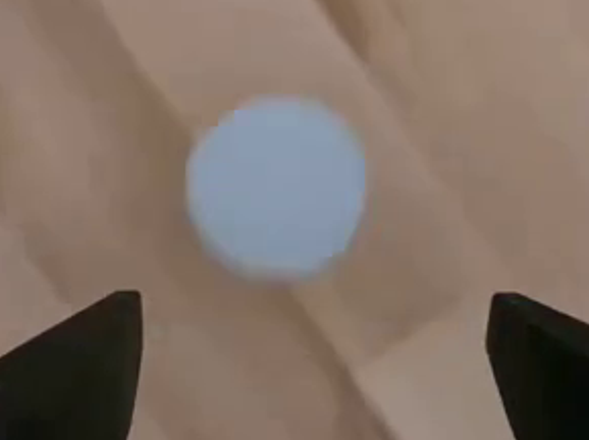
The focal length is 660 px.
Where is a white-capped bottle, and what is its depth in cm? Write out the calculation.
Location: (276, 186)
Edge pixels: (275, 96), (275, 278)
Size in the image = 278 - 96 = 182 px
Physical size: about 2.6 cm
Depth = focal length * physical size / size in the image = 660 * 2.6 / 182 = 9.4 cm
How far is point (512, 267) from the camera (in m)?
0.156
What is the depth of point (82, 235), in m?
0.156
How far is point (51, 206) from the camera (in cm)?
15.5
